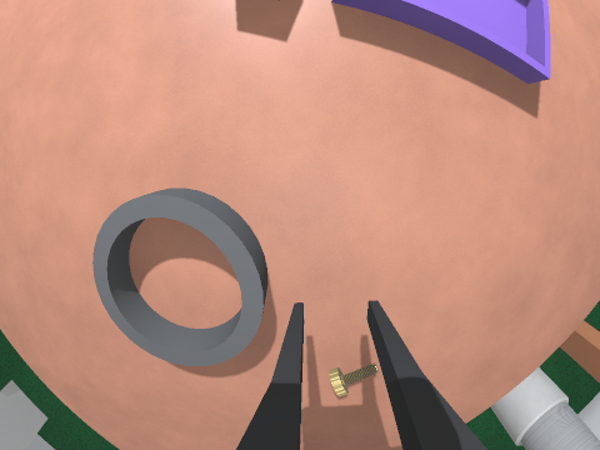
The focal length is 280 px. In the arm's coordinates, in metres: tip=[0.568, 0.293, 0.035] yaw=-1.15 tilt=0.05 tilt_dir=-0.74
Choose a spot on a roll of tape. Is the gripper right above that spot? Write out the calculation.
Roll of tape: at (149, 320)
Where the gripper would land: (327, 278)
Gap right in the image ≈ -0.107 m
Gap up in the image ≈ -0.022 m
Image right, in the arm's axes = (cos(yaw), sin(yaw)) = (cos(-1.15), sin(-1.15)) = (0.408, -0.913)
Image up, in the arm's axes = (-sin(yaw), cos(yaw)) = (0.913, 0.408)
Move = gap right × image right + gap up × image up = -0.107 × (0.408, -0.913) + (-0.022) × (0.913, 0.408) = (-0.064, 0.089) m
Goal = tip + move = (0.568, 0.293) + (-0.064, 0.089) = (0.504, 0.382) m
Length of the move = √((-0.064)² + 0.089²) = 0.110 m
Lined up (within 0.02 m)? 0.110 ≥ 0.02, so no
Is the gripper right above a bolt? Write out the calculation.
Bolt: at (349, 378)
Where the gripper would land: (327, 278)
Gap right in the image ≈ 0.013 m
Gap up in the image ≈ -0.066 m
Image right, in the arm's axes = (cos(yaw), sin(yaw)) = (cos(-1.15), sin(-1.15)) = (0.408, -0.913)
Image up, in the arm's axes = (-sin(yaw), cos(yaw)) = (0.913, 0.408)
Move = gap right × image right + gap up × image up = 0.013 × (0.408, -0.913) + (-0.066) × (0.913, 0.408) = (-0.055, -0.039) m
Goal = tip + move = (0.568, 0.293) + (-0.055, -0.039) = (0.513, 0.254) m
Length of the move = √((-0.055)² + (-0.039)²) = 0.067 m
Lined up (within 0.02 m)? 0.067 ≥ 0.02, so no
